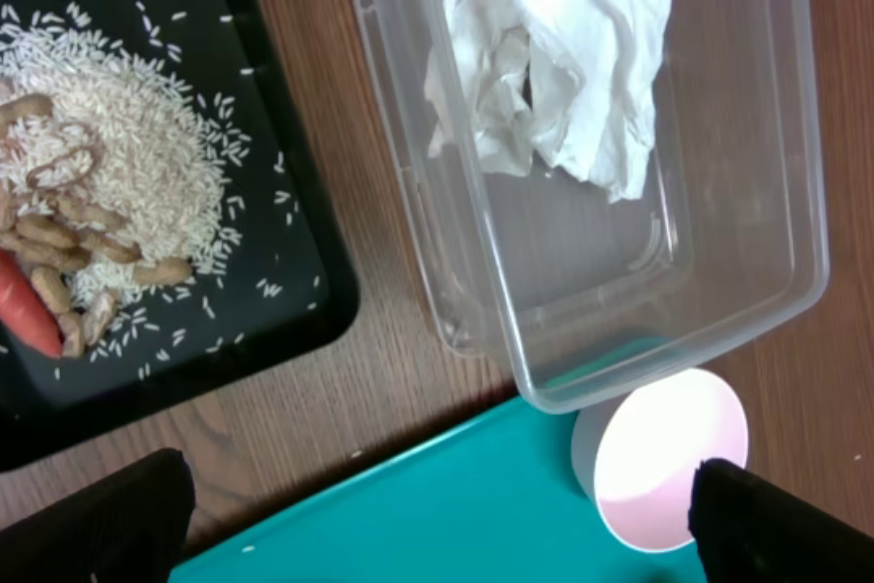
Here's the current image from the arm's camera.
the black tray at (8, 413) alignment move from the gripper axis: 20.7 cm left / 8.9 cm down.
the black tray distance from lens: 24.8 cm.
